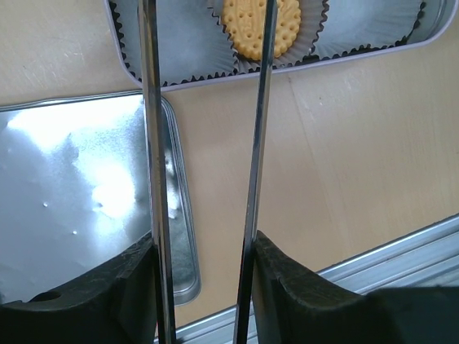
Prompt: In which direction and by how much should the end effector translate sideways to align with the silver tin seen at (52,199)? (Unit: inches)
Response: 4.8 to the left

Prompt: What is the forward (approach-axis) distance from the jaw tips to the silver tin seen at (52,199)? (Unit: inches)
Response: 2.9

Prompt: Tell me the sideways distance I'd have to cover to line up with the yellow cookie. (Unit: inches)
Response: 0.8 to the right

